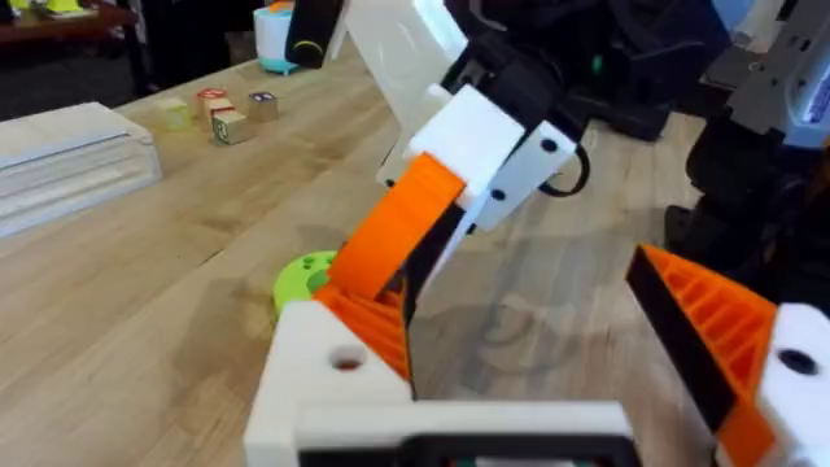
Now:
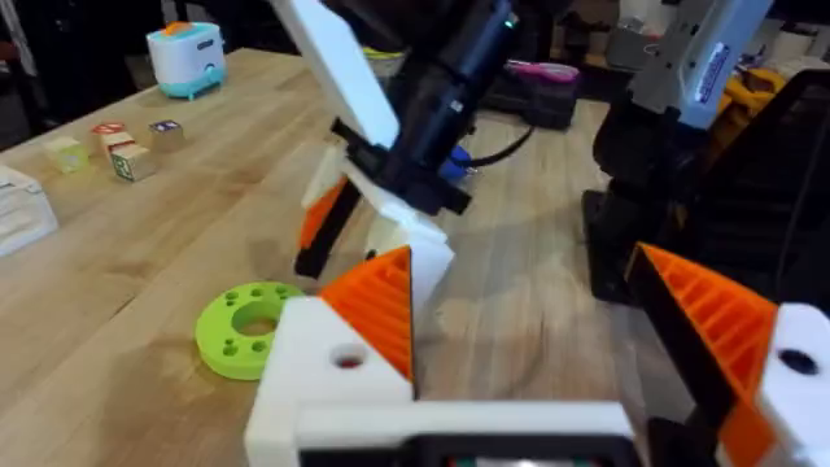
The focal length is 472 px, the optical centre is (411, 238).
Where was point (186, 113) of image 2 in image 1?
[280, 87]
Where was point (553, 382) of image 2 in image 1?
[614, 391]
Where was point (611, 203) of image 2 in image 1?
[697, 220]
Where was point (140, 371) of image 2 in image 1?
[222, 316]
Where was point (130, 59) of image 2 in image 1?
[229, 35]
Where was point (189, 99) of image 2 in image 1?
[284, 74]
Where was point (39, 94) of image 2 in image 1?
[147, 61]
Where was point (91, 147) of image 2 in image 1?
[195, 109]
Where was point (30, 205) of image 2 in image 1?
[141, 155]
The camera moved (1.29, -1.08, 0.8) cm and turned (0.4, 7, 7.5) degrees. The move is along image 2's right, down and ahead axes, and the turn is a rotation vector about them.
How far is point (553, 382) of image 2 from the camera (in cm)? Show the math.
In image 1: (614, 391)
Lens distortion: small
Without the rotation = (614, 391) rotated by (-0.4, -7, -7.5) degrees = (567, 365)
Shift in y = 365 - 382 = -17 px
Pixels from centre = 365 - 238 = 127 px
Depth = (focal length * move down - pixels from centre * move ahead) / shift = (472 * (-1.08) - 127 * 0.8) / (-17) = (-509.76 - 101.6) / (-17) = -611.36 / (-17) = 36.0 cm
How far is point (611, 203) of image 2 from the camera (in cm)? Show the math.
In image 1: (697, 220)
Lens distortion: small
Without the rotation = (697, 220) rotated by (-0.4, -7, -7.5) degrees = (619, 193)
Shift in y = 193 - 203 = -10 px
Pixels from centre = 193 - 238 = -45 px
Depth = (focal length * move down - pixels from centre * move ahead) / shift = (472 * (-1.08) - (-45) * 0.8) / (-10) = (-509.76 - (-36)) / (-10) = -473.76 / (-10) = 47.4 cm
